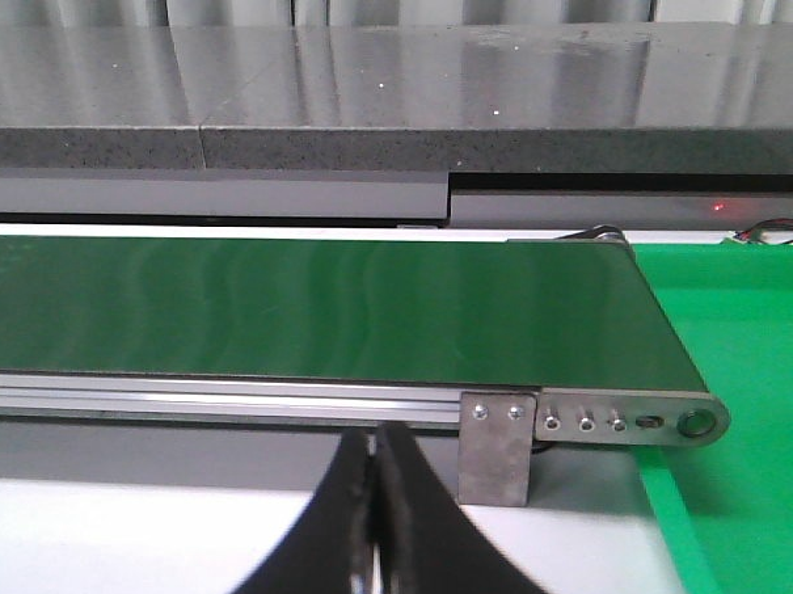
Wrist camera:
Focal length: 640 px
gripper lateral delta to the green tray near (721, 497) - right 0.168m
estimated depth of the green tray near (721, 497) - 0.319m
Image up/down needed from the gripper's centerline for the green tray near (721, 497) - down
